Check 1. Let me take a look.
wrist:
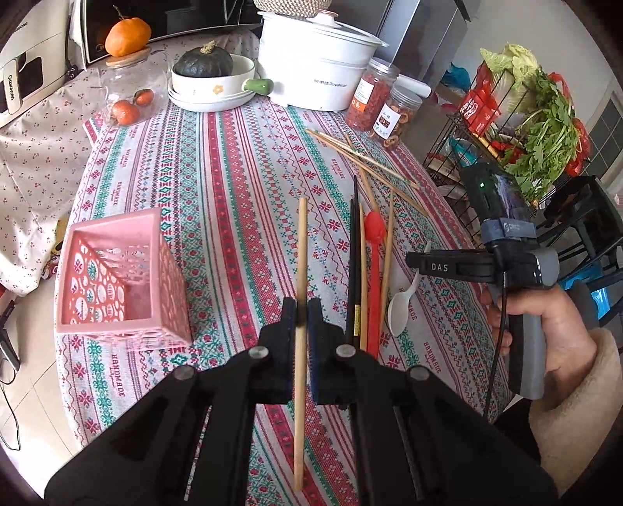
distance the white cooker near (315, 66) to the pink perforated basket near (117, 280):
40.9 cm
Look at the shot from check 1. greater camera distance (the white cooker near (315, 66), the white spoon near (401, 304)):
The white cooker
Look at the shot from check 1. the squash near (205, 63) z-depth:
27.8 cm
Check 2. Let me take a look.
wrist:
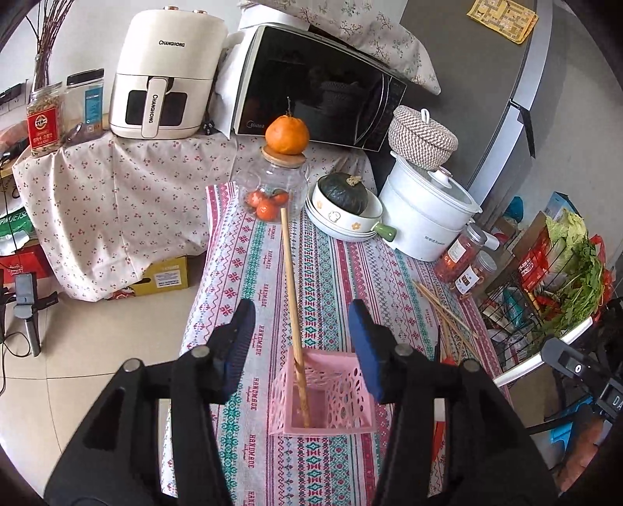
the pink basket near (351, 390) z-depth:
19.4 cm
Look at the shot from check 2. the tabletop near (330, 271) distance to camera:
41.2 cm
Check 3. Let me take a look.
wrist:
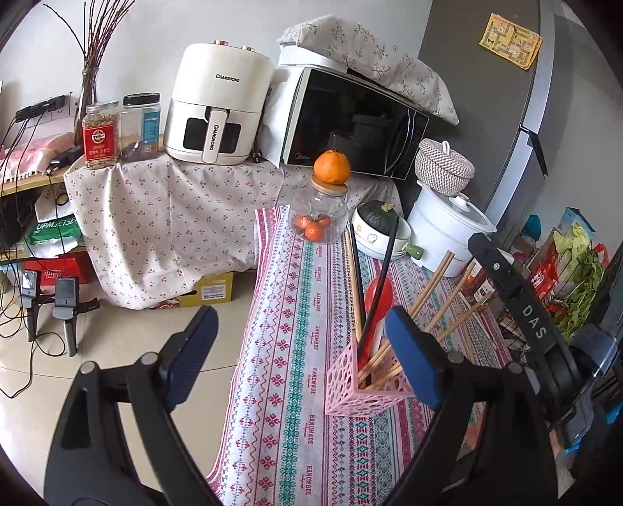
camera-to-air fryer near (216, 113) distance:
40.2 cm
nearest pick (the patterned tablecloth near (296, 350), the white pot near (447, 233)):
The patterned tablecloth
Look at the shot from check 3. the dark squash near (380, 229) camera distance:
50.6 cm
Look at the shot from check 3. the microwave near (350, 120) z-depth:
53.3 cm
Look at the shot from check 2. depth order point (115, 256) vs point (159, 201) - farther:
Point (159, 201)
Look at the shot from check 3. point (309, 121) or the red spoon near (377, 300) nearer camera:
The red spoon near (377, 300)
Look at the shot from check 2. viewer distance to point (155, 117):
32.7 cm
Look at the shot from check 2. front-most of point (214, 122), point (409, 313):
Point (409, 313)
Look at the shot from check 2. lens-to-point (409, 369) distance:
6.4 cm
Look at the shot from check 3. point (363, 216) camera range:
52.3 cm
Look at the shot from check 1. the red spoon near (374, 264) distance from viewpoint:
25.7 cm
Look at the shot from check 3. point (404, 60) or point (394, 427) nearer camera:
Point (394, 427)
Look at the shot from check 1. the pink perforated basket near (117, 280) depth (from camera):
17.0 cm
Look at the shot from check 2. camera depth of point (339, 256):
44.9 cm
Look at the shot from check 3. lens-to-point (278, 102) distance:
51.1 cm
